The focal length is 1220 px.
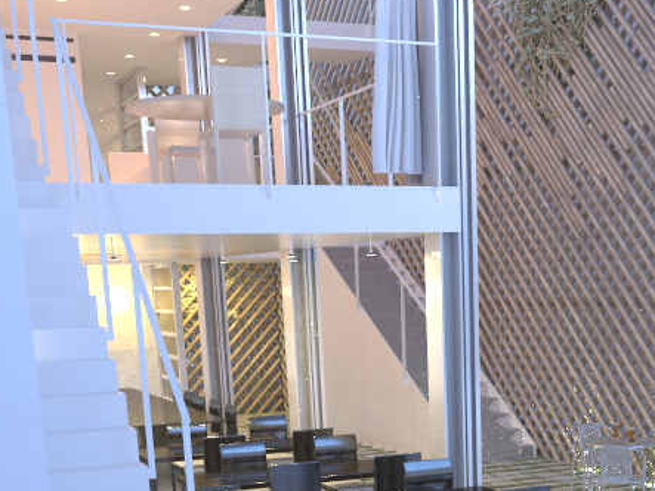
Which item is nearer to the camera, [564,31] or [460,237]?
[460,237]

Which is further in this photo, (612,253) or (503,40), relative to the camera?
(503,40)

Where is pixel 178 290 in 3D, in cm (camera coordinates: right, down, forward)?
(-110, 36, 950)

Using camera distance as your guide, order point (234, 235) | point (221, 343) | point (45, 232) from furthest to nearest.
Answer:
1. point (221, 343)
2. point (234, 235)
3. point (45, 232)

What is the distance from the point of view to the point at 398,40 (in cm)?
476

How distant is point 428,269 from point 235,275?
5.73 metres

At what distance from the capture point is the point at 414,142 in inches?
195

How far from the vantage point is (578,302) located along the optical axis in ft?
22.7

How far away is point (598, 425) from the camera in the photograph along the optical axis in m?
5.86

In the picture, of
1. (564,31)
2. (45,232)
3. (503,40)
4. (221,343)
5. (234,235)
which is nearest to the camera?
(45,232)

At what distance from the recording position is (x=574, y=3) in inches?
275

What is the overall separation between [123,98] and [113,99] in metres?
0.11

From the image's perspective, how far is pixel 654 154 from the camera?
21.0 feet

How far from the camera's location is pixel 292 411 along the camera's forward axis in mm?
6642

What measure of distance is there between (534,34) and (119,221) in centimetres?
424

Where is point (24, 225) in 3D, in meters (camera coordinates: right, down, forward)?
(-0.96, -0.04, 4.20)

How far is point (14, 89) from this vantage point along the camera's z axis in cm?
515

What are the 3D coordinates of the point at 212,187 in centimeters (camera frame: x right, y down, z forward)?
(-39, -18, 453)

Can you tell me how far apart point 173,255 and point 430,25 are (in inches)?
115

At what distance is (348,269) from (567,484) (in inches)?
110

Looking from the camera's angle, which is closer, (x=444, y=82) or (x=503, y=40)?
(x=444, y=82)

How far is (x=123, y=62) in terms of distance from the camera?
9335 mm

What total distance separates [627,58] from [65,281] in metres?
3.67
